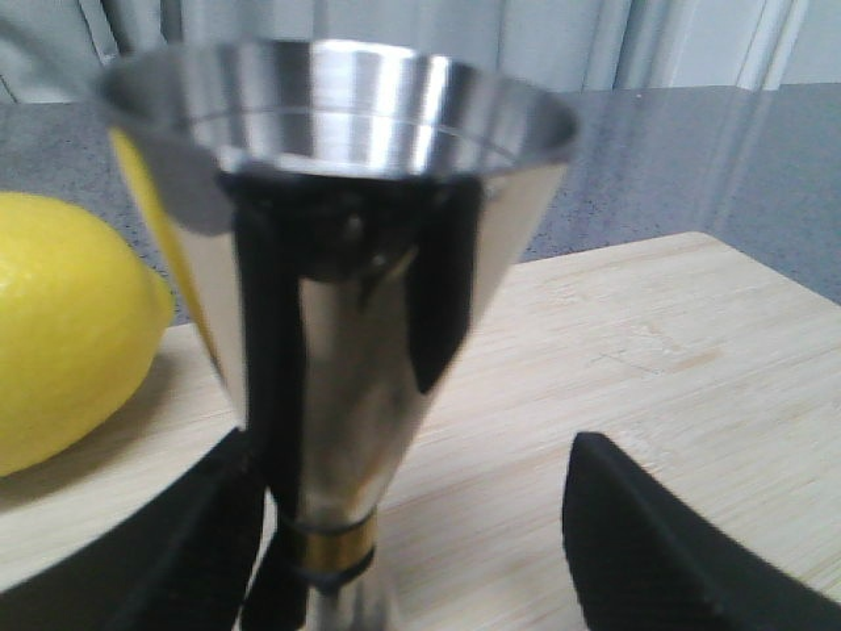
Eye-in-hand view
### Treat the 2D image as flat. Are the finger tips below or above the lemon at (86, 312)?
below

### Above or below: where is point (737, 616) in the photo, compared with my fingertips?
below

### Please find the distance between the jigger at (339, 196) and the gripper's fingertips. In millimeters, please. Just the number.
79

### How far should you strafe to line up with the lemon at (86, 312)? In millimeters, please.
left by 74

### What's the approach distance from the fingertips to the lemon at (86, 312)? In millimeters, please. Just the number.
38

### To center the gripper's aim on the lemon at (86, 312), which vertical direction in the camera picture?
up

